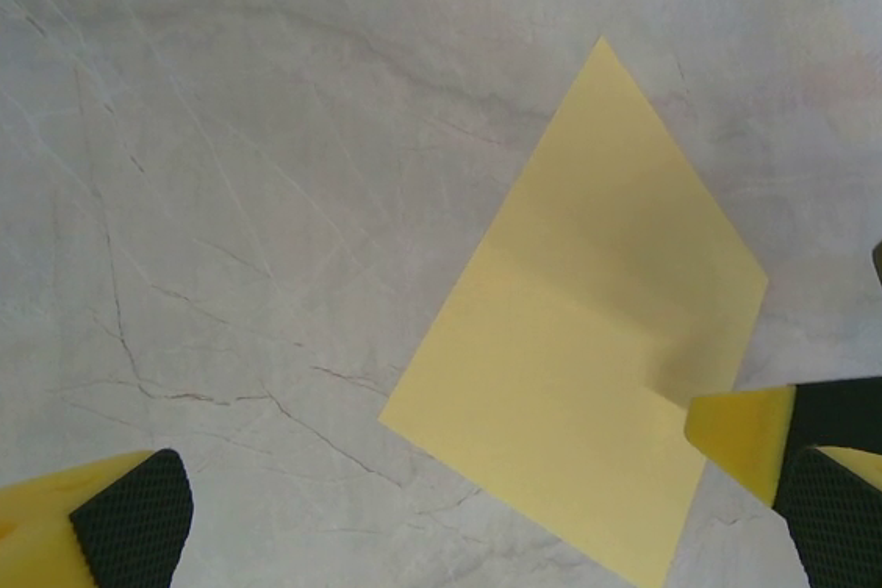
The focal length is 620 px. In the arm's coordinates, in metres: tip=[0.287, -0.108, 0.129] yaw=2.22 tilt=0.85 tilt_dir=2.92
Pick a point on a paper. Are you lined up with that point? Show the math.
Paper: at (602, 305)
Spot straight below the gripper: (230, 388)
Error right in the picture: about 0.165 m
Error up in the picture: about 0.019 m
Picture right, in the arm's axes = (cos(yaw), sin(yaw)) = (cos(2.22), sin(2.22)) = (-0.605, 0.797)
Picture up, in the arm's axes = (-sin(yaw), cos(yaw)) = (-0.797, -0.605)
Move = error right * picture right + error up * picture up = 0.165 * (-0.605, 0.797) + 0.019 * (-0.797, -0.605) = (-0.115, 0.120) m
Target = tip + move = (0.287, -0.108) + (-0.115, 0.120) = (0.172, 0.012) m
Distance to move = sqrt((-0.115)^2 + 0.120^2) = 0.166 m
Lined up (within 0.02 m)? 0.166 >= 0.02, so no
